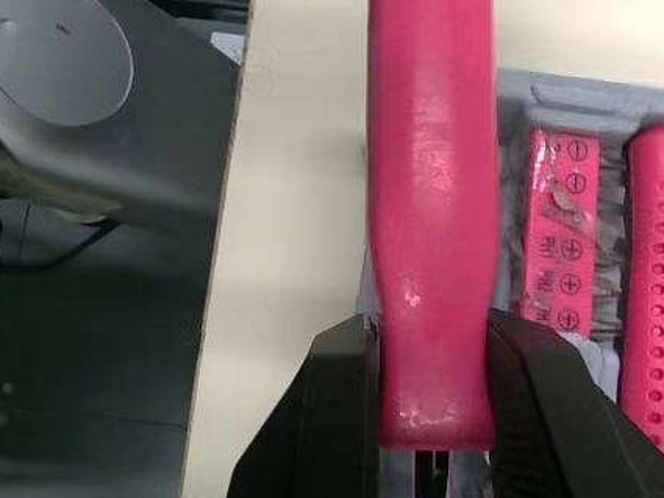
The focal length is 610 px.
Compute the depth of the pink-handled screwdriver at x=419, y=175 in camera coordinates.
The camera is 3.5in from the pink-handled screwdriver at x=419, y=175.
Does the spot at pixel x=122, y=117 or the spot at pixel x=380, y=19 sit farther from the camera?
That's the spot at pixel x=122, y=117.
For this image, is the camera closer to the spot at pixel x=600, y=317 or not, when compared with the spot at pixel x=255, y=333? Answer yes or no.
Yes.
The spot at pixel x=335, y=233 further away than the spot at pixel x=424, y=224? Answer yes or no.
Yes.
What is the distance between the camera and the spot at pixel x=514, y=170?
The depth is 5.6in.
